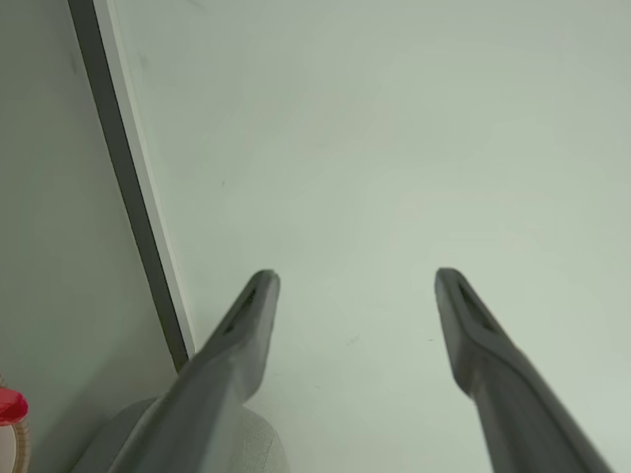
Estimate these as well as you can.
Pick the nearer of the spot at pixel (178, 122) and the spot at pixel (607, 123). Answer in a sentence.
It's the spot at pixel (607, 123).
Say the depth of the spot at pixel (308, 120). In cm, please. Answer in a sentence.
The camera is 63.5 cm from the spot at pixel (308, 120).
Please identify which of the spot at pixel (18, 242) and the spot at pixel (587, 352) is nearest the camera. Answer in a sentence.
It's the spot at pixel (18, 242).
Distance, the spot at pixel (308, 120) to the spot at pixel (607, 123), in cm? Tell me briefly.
About 46.3 cm apart.
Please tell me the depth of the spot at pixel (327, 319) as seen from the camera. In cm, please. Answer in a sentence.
I'd say 82.1 cm.
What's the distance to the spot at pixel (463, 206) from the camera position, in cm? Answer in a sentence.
The camera is 65.6 cm from the spot at pixel (463, 206).
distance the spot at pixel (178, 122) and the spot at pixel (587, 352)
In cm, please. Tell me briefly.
approx 90.9 cm
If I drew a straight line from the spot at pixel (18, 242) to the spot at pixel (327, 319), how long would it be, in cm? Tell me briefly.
Approximately 53.7 cm.
